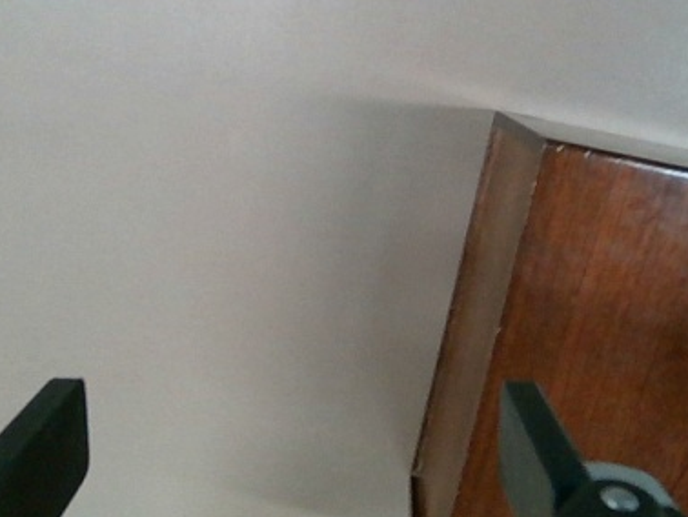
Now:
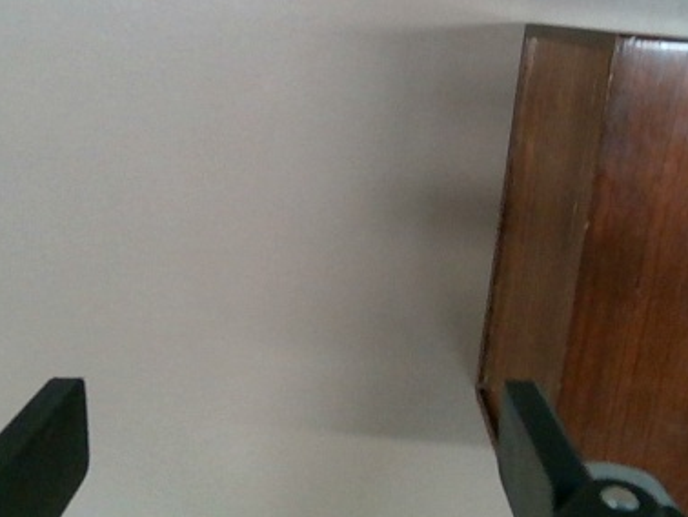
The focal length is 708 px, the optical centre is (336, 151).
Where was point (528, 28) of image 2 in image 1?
[496, 116]
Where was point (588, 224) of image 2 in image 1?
[500, 329]
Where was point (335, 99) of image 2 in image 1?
[299, 162]
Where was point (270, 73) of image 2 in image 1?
[237, 129]
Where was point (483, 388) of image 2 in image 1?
[415, 475]
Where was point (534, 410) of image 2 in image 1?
on the gripper
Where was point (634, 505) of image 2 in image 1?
on the gripper
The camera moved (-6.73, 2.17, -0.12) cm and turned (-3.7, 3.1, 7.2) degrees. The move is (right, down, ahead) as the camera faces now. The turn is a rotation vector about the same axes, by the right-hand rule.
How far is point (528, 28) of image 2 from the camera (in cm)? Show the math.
Match in image 1: (496, 116)
Lens distortion: small
Corrected for the turn = (496, 116) rotated by (3.7, -3.1, -7.2) degrees = (449, 53)
Disparity in x = 449 - 528 = -79 px
Pixels from centre = 449 - 336 = 113 px
Depth = (focal length * move right - pixels from centre * move ahead) / disparity = (708 * (-6.73) - 113 * (-0.12)) / (-79) = (-4764.84 - (-13.56)) / (-79) = -4751.28 / (-79) = 60.1 cm
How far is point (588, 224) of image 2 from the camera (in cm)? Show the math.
Match in image 1: (500, 329)
Lens distortion: small
Corrected for the turn = (500, 329) rotated by (3.7, -3.1, -7.2) degrees = (476, 261)
Disparity in x = 476 - 588 = -112 px
Pixels from centre = 476 - 336 = 140 px
Depth = (focal length * move right - pixels from centre * move ahead) / disparity = (708 * (-6.73) - 140 * (-0.12)) / (-112) = (-4764.84 - (-16.8)) / (-112) = -4748.04 / (-112) = 42.4 cm
